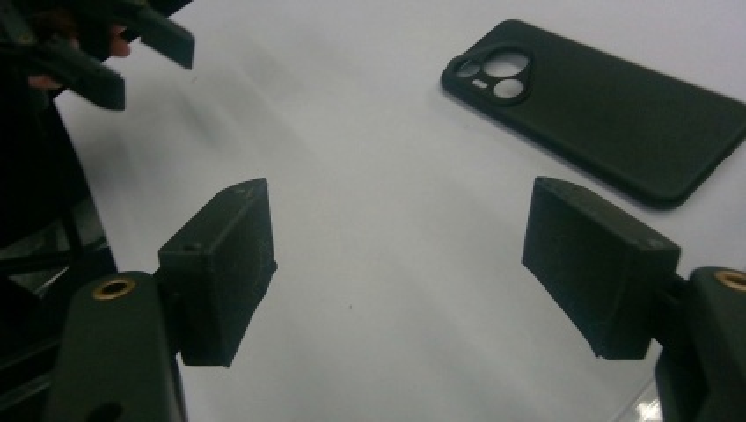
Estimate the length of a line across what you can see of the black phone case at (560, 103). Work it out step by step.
Physical size: about 16.2 cm
Opposite edges: (450, 63), (719, 162)
Size in pixels = sqrt((719 - 450)^2 + (162 - 63)^2) = 287 px
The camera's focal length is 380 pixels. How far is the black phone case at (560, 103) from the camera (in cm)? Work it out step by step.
Depth = focal length * physical size / size in pixels = 380 * 16.2 / 287 = 21.4 cm
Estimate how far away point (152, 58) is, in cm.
42.5
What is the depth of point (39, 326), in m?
0.30
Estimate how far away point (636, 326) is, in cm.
7.5
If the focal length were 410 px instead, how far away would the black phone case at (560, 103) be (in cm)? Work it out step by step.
Depth = focal length * physical size / size in pixels = 410 * 16.2 / 287 = 23.1 cm
